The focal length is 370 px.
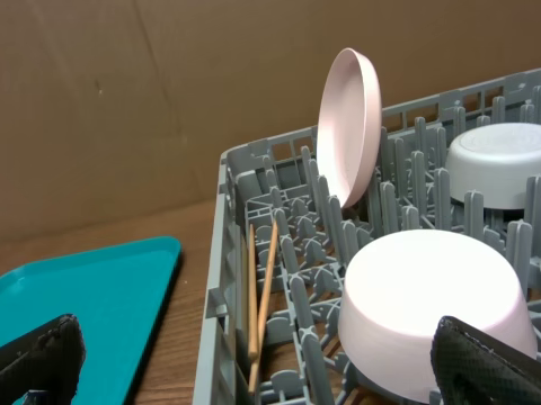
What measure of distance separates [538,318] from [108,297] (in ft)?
1.43

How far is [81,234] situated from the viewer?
2.134 feet

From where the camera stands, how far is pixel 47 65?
547 mm

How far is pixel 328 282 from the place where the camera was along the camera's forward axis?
0.35 meters

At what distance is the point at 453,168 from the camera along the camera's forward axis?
377 millimetres

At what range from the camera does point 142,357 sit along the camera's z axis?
0.34 metres

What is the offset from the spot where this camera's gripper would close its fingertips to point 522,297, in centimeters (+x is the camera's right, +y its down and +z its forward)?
(14.3, 1.8, 11.2)

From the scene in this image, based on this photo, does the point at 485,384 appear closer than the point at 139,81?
Yes

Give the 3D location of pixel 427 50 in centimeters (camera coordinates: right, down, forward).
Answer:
(23.2, -22.6, 54.6)

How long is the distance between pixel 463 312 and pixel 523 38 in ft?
1.72

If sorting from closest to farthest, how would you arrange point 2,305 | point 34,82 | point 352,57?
point 352,57 < point 2,305 < point 34,82

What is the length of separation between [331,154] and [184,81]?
257 mm

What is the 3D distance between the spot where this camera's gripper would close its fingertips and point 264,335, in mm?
231

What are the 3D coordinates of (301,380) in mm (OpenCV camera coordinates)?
(22, 130, 266)

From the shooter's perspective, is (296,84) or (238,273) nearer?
(238,273)

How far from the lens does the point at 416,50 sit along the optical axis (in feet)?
1.79

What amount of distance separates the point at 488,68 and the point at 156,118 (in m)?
0.52

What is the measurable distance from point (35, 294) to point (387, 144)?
0.53 metres

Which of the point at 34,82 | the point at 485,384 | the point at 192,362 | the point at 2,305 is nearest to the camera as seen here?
the point at 485,384

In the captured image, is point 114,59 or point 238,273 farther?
point 114,59

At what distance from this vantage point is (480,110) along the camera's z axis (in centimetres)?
54.4

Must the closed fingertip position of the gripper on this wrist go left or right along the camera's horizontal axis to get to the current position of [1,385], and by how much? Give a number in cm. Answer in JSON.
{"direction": "left", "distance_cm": 4.5}

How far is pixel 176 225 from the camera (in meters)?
0.59

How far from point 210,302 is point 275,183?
0.31 meters

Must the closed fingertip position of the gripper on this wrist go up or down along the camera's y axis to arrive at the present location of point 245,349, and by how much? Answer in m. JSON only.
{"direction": "down", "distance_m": 0.072}

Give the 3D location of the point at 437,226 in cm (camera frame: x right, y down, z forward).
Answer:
(17.5, 2.5, 38.8)

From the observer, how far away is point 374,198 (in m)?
0.41
